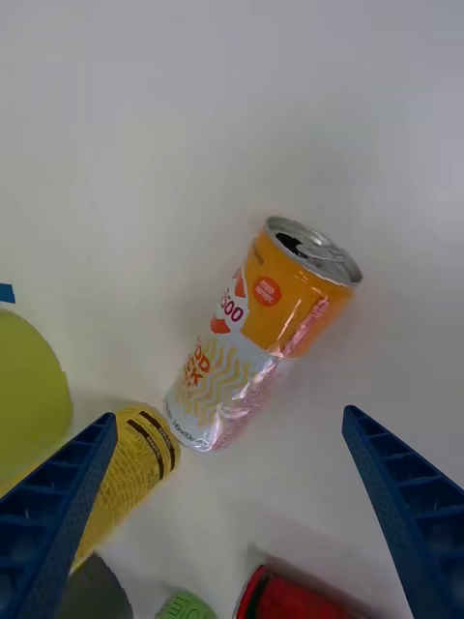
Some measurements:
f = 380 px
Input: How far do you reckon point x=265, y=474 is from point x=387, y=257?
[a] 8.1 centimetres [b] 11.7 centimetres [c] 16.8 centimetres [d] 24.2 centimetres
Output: [c]
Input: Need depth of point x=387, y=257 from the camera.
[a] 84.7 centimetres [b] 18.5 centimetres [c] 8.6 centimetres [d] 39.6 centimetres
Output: [b]
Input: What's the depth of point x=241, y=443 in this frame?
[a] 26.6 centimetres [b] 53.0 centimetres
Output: [a]
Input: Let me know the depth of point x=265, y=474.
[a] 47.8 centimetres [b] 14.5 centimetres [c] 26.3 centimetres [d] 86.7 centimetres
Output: [c]
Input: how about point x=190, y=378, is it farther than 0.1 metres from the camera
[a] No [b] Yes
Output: [b]
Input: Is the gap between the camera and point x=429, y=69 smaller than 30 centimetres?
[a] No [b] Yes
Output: [b]
